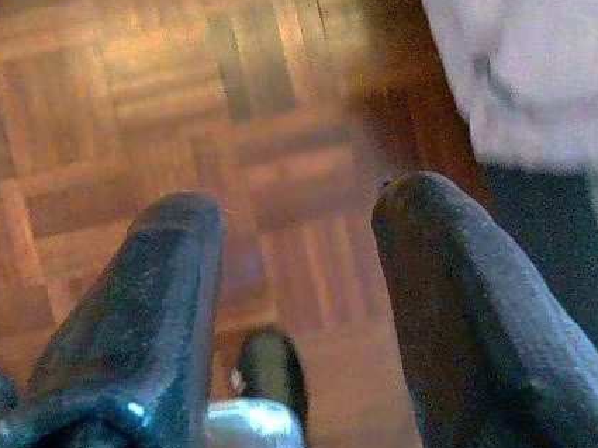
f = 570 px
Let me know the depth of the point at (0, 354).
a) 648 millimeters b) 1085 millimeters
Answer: a)
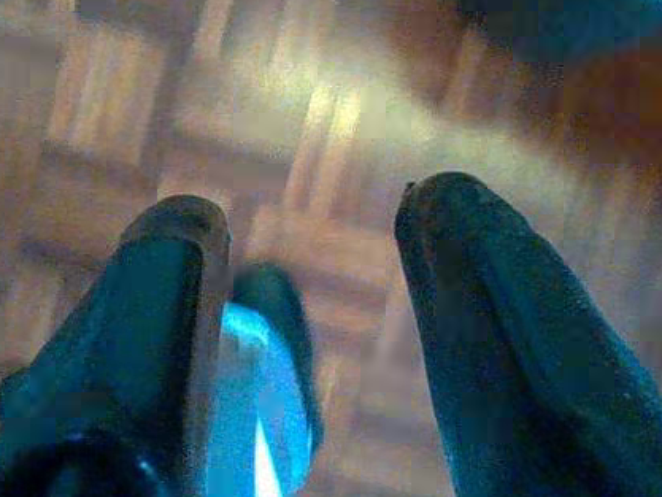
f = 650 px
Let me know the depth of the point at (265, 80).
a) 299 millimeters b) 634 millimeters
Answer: b)
